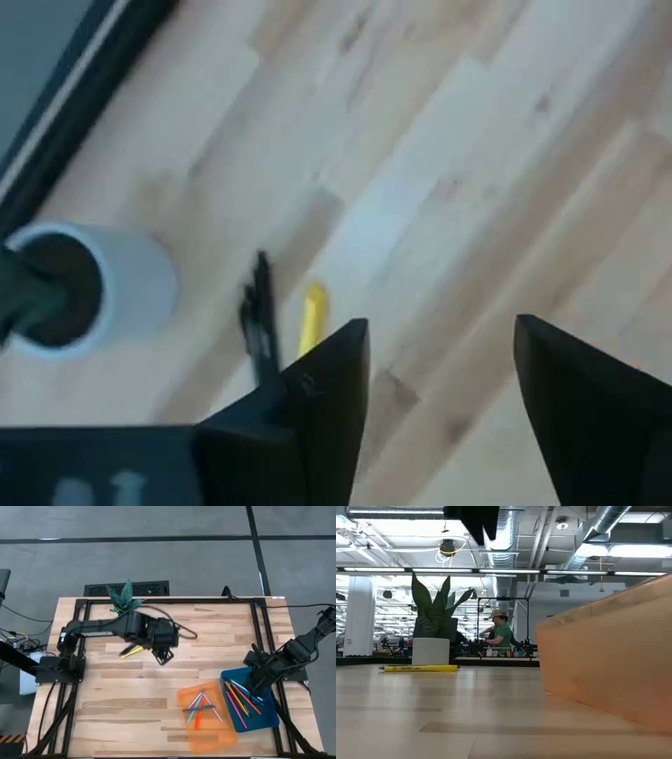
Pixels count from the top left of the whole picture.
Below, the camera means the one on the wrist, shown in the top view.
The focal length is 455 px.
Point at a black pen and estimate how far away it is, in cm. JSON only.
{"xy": [256, 317], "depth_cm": 36.3}
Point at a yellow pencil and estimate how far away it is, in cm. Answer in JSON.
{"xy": [312, 317], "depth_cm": 35.4}
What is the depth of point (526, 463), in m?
0.338
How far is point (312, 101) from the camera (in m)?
0.363
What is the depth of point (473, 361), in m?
0.345
